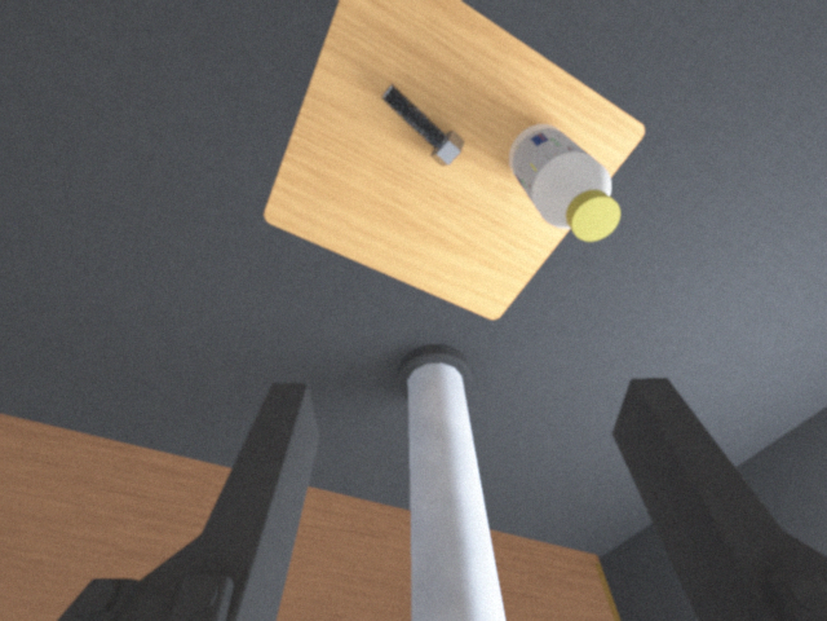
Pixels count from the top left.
How much farther forward along the gripper's pointing direction is the spot at x=115, y=87 than the fingertips? Tell me briefly. Answer: It's 30.9 centimeters.
How much farther forward along the gripper's pointing direction is the bolt than the fingertips? Tell me briefly. Answer: It's 30.2 centimeters.
How much farther forward along the gripper's pointing direction is the bottle than the fingertips? Tell me briefly. Answer: It's 21.4 centimeters.
